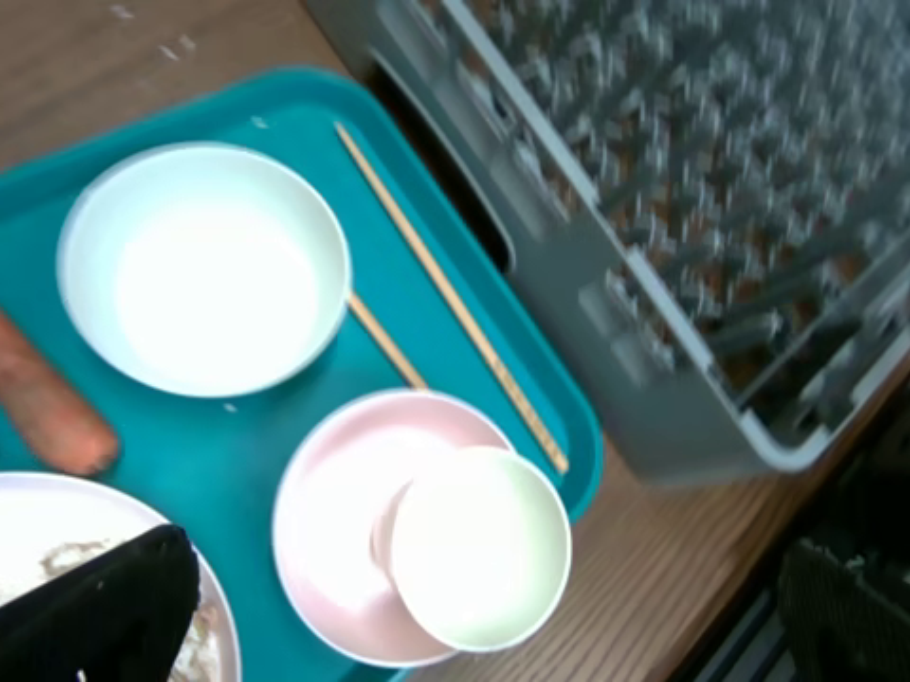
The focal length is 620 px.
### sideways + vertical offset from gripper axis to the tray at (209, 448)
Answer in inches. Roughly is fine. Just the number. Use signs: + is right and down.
-5, 4

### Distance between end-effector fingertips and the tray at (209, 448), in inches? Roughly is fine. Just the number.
10

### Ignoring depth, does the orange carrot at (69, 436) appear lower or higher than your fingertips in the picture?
higher

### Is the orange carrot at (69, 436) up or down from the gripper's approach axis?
down

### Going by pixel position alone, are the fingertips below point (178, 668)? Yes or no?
no

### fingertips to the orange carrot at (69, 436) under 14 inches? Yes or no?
yes

